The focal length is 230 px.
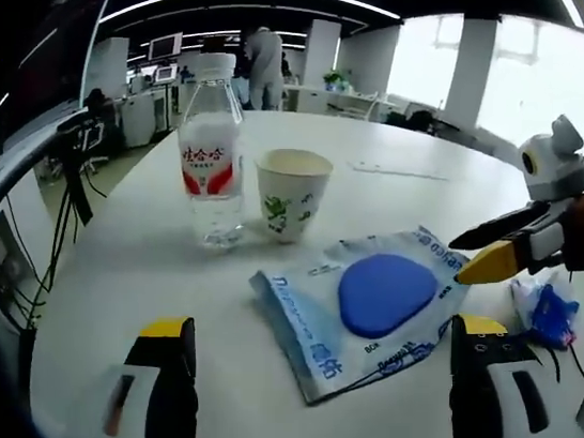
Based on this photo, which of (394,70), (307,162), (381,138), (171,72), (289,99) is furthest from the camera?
(394,70)

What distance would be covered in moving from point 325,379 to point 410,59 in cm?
453.4

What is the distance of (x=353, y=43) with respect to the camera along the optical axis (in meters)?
4.58

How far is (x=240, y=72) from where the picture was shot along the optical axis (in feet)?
7.10

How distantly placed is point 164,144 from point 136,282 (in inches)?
17.02

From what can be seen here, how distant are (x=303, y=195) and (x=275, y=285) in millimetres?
82

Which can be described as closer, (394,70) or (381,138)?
(381,138)

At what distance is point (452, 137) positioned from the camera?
205.7 centimetres

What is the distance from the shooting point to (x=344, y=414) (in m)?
0.10

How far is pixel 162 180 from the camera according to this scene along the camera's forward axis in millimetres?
330

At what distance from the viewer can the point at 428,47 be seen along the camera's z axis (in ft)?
7.89

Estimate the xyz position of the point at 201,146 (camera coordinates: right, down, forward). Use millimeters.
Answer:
(-69, -55, 156)

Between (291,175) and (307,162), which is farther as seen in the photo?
(307,162)

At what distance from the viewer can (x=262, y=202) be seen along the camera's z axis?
0.22m

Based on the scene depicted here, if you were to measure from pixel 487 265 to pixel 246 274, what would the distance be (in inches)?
7.66

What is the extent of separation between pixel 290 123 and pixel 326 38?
5416mm

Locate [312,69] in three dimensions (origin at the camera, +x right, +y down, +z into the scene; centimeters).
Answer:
(40.7, -364.2, 462.7)

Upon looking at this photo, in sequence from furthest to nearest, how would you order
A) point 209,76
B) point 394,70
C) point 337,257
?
1. point 394,70
2. point 337,257
3. point 209,76

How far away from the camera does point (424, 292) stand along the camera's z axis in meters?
0.18

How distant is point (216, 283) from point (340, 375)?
0.415 ft

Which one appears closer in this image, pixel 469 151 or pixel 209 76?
pixel 209 76

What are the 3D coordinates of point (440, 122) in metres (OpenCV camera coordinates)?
(1.778, -1.210, 2.161)

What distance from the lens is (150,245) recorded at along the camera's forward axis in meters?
0.21
